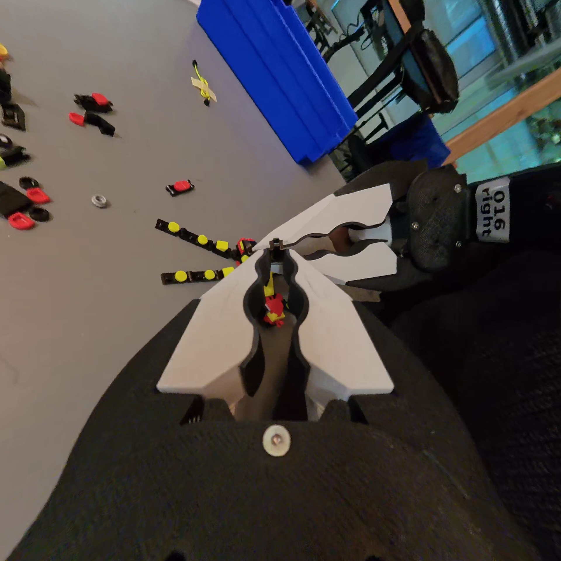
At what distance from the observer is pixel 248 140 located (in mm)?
340

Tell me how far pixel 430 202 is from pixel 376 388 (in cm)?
15.4

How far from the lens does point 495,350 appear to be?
15.7 centimetres

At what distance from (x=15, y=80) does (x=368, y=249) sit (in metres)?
0.255

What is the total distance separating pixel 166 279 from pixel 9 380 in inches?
3.38

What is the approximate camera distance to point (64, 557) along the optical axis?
36 mm

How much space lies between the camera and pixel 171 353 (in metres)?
0.074

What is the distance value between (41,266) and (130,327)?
5.3 centimetres

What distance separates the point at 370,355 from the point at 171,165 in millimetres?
232

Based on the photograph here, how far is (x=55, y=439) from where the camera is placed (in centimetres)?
10.4

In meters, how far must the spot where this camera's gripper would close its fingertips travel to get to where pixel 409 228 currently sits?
0.095

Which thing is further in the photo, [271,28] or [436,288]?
[271,28]

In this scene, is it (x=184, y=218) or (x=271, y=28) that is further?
(x=271, y=28)

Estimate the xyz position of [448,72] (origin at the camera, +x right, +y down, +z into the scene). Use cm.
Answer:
(85.5, -105.9, 120.0)

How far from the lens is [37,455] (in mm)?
99

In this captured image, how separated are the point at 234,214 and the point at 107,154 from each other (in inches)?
4.45

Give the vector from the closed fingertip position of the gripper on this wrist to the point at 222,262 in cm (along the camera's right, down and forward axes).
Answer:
(-5.3, -0.2, 6.2)

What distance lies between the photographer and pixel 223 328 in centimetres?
8.3

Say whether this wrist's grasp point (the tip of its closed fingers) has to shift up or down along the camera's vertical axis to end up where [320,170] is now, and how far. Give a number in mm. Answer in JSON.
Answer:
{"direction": "up", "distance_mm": 232}

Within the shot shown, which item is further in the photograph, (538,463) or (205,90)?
(205,90)

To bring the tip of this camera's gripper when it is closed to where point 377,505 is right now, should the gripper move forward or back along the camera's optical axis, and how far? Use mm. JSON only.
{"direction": "back", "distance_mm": 111}

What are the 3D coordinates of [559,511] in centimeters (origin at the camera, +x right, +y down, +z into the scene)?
(11.8, 9.8, 10.0)

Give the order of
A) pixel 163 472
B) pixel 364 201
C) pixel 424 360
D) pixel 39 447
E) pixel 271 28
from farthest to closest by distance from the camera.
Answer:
pixel 271 28, pixel 424 360, pixel 364 201, pixel 39 447, pixel 163 472

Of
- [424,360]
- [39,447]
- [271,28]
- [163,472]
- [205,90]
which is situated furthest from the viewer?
[271,28]

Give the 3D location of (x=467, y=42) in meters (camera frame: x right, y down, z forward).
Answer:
(3.491, -4.432, 4.383)

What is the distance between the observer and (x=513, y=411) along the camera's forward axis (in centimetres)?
12.8

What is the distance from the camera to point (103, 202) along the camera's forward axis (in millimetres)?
155
